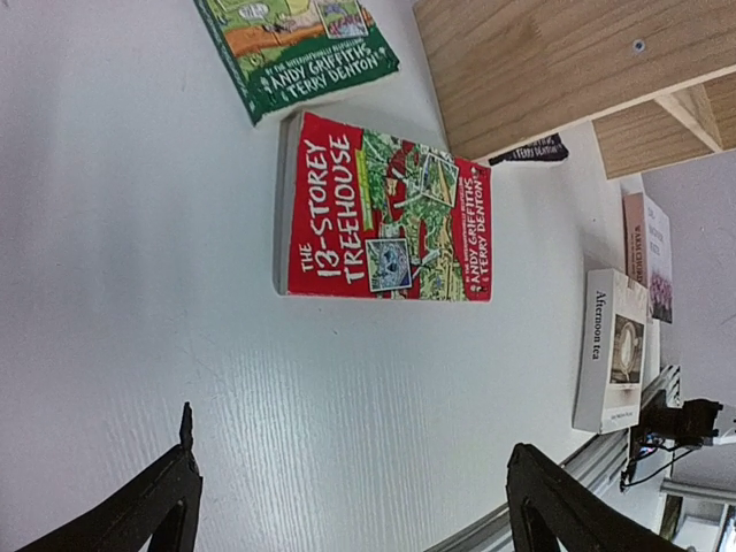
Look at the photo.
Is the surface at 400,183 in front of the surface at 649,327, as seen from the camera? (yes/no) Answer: Yes.
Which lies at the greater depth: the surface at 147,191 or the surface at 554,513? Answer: The surface at 147,191 is more distant.
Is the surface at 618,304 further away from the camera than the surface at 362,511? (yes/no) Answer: Yes.
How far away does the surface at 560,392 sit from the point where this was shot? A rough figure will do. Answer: About 431 mm from the camera.
